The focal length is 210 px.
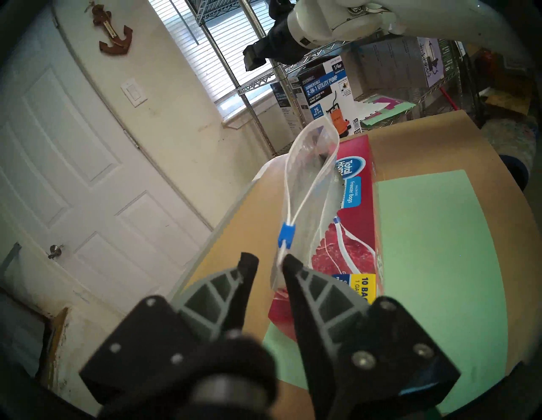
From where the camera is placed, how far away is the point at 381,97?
98.3 centimetres

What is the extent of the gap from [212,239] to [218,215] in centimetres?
84.7

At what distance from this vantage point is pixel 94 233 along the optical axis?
97.8cm

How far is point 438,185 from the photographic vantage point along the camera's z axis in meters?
0.245

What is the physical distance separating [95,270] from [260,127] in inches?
48.50

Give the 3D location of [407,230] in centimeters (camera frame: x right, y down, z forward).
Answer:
(15.7, 2.4, 22.2)

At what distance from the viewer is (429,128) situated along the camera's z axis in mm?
346

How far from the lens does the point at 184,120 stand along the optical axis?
37.56 inches

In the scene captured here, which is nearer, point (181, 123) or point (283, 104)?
point (283, 104)

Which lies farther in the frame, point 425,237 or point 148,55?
point 148,55

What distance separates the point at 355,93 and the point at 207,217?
48.48 inches

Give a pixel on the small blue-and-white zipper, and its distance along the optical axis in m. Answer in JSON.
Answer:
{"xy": [285, 236], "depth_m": 0.144}

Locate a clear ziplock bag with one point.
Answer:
(304, 188)

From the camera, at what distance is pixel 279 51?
33.4cm

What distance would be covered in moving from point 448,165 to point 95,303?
1.689m

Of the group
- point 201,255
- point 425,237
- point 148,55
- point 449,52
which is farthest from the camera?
point 449,52

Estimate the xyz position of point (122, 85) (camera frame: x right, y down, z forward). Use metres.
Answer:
(-0.657, -0.550, 0.786)

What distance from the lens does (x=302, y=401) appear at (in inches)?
5.60

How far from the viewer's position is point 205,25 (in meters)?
0.764
